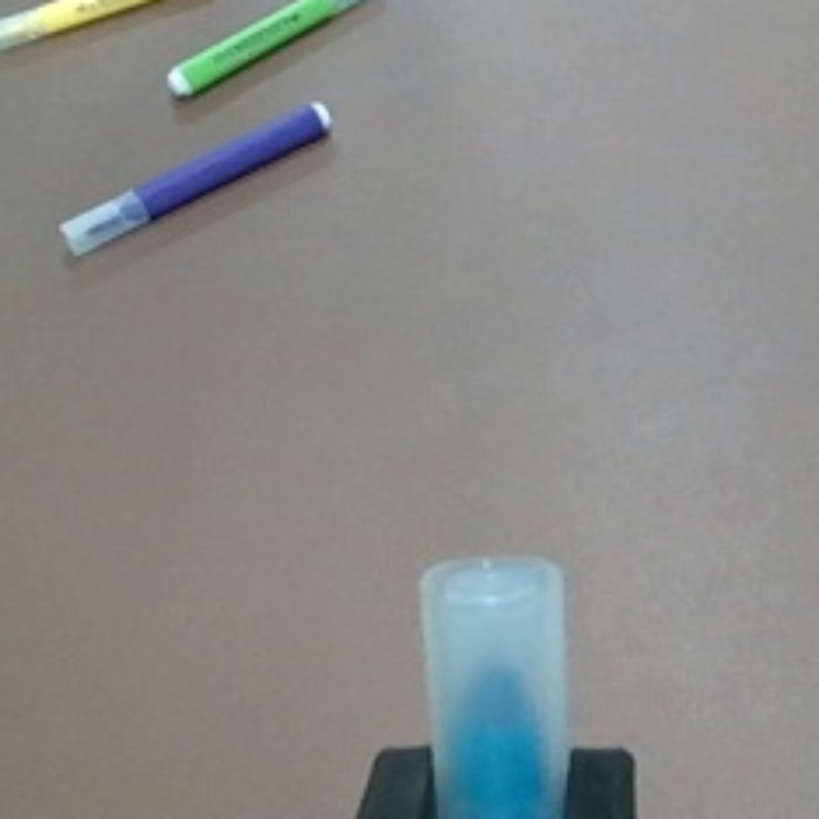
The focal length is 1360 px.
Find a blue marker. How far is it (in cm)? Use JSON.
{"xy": [176, 187], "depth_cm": 60.2}
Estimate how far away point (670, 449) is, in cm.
47.3
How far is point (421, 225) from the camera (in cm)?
58.0
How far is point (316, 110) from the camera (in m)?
0.63
